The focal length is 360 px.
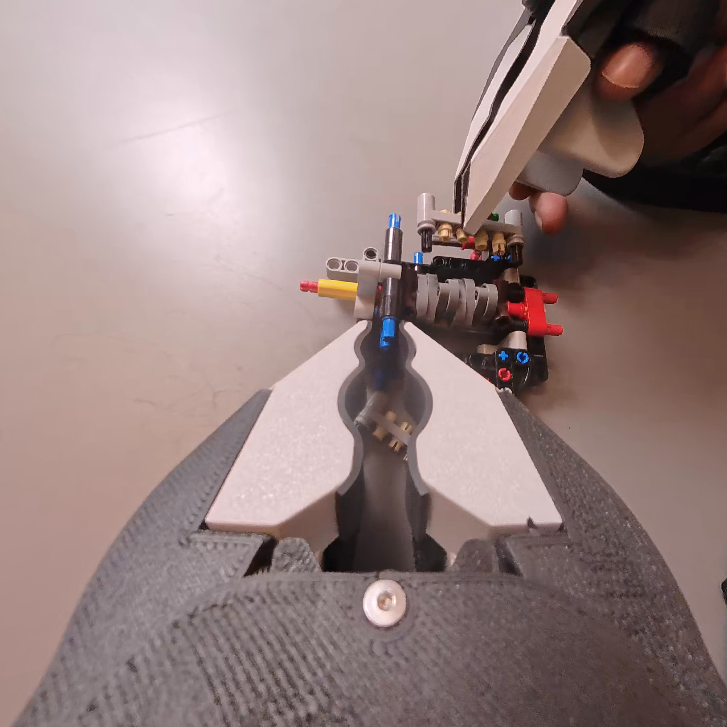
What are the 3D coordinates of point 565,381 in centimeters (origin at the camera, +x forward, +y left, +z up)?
(17.0, -9.9, -0.8)

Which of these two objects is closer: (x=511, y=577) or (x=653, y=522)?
(x=511, y=577)

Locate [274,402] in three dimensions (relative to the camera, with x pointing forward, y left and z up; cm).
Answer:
(9.3, 2.3, -1.0)

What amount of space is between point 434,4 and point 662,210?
0.763 feet

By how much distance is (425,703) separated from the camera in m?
0.04

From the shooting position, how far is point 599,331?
0.18 metres

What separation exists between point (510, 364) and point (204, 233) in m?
0.15

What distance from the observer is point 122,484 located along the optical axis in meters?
0.14

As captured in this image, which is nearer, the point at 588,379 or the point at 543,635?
the point at 543,635

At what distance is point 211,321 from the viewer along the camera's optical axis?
16.3cm

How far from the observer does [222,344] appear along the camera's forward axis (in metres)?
0.16

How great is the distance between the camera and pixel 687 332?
18.7 centimetres

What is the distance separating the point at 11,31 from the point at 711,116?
1.181 feet

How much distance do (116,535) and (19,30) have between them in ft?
0.92

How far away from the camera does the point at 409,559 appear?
0.451ft

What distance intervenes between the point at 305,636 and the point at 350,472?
0.098 feet

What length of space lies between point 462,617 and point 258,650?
0.088ft

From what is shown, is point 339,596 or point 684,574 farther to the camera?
point 684,574

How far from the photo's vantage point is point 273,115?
0.21m

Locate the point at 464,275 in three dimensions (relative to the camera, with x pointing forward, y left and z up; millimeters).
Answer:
(151, -44, 38)

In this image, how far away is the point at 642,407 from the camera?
16.9 centimetres
